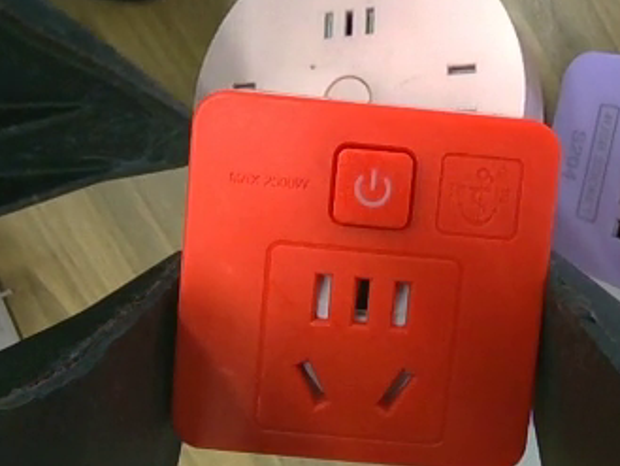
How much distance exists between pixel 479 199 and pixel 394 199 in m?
0.013

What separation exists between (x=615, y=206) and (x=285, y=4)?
0.110 meters

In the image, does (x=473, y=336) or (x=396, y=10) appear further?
(x=396, y=10)

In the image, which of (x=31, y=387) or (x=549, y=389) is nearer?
(x=31, y=387)

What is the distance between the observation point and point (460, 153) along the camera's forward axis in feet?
0.377

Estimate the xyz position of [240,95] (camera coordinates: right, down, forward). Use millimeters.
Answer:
(-11, -22, 118)

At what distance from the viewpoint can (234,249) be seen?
120 mm

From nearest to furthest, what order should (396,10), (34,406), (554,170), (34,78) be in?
(34,406)
(554,170)
(34,78)
(396,10)

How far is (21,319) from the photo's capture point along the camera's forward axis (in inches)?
11.56

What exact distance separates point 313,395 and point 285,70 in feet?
0.381

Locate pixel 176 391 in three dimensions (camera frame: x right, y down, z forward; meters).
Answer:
(-0.021, 0.025, 0.125)

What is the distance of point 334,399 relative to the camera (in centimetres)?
12.2

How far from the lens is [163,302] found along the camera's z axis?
0.126m

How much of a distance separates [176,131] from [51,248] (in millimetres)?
115

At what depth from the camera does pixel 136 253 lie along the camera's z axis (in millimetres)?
278

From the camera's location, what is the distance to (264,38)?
0.711 ft

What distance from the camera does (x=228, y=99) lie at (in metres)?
0.118

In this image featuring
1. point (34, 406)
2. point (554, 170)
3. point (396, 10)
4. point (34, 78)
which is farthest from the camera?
point (396, 10)

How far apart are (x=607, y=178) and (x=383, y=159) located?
10.7 centimetres

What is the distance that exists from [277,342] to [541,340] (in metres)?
0.042

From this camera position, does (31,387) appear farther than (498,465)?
No

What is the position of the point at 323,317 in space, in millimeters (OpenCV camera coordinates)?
(2, 13, 120)

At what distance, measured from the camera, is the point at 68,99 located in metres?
0.173
